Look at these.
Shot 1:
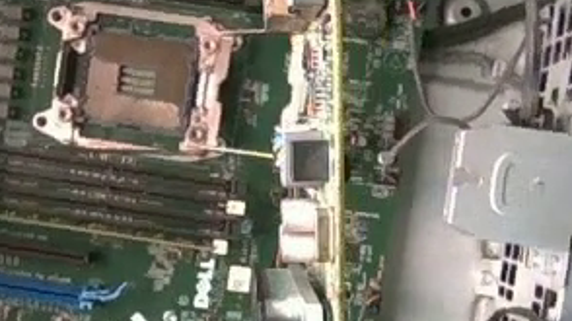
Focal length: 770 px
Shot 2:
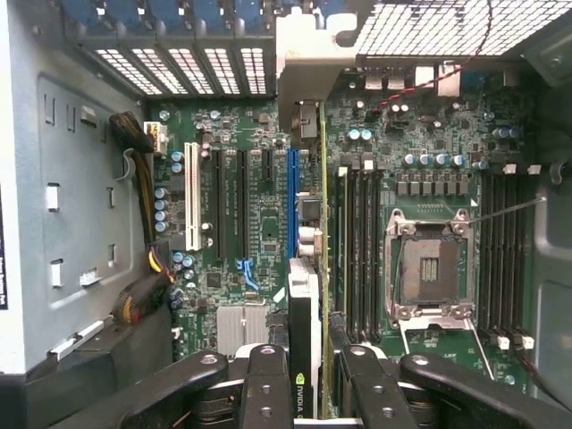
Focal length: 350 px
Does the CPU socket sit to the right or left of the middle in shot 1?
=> left
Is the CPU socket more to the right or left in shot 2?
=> right
